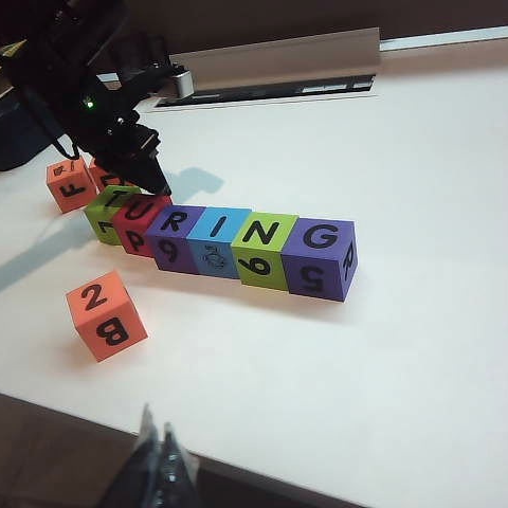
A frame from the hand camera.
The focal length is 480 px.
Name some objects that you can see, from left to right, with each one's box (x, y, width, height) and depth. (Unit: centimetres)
1. red letter block: [47, 158, 49, 55]; 63.6 cm
2. red letter block: [67, 271, 80, 91]; 40.7 cm
3. colorful block box: [85, 185, 56, 61]; 53.6 cm
4. colorful block box: [111, 194, 60, 63]; 50.2 cm
5. colorful block box: [146, 205, 59, 69]; 46.5 cm
6. colorful block box: [187, 207, 65, 71]; 44.4 cm
7. colorful block box: [232, 212, 65, 78]; 41.9 cm
8. colorful block box: [282, 218, 76, 84]; 39.0 cm

